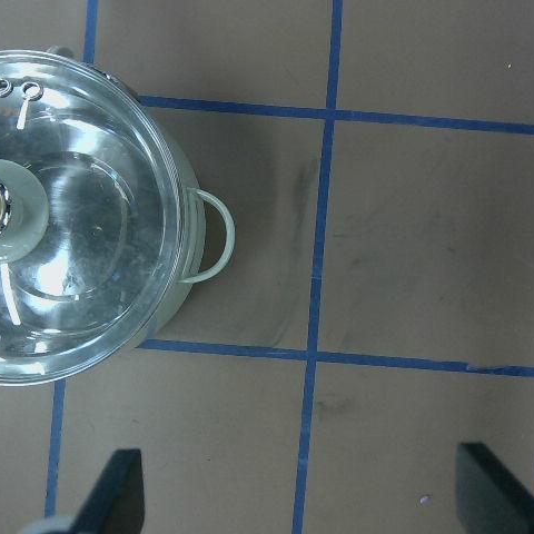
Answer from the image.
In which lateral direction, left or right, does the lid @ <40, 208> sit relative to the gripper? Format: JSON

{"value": "left"}

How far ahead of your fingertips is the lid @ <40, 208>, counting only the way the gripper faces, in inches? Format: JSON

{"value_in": 7.3}

